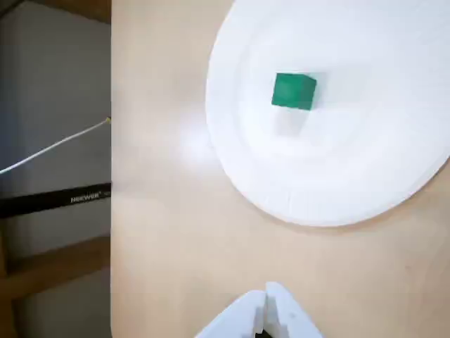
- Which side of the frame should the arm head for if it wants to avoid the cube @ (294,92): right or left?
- Left.
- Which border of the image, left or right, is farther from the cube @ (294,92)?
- Left.
